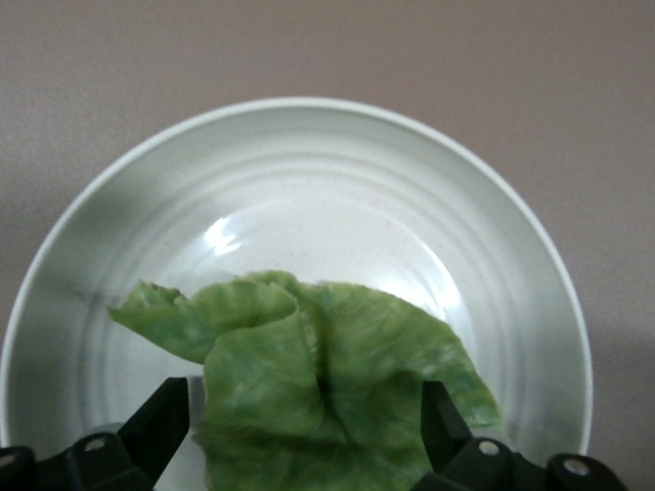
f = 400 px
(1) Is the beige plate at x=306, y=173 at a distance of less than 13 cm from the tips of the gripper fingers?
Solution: yes
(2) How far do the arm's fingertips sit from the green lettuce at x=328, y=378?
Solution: about 3.4 cm
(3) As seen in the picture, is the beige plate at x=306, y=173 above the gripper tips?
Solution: yes
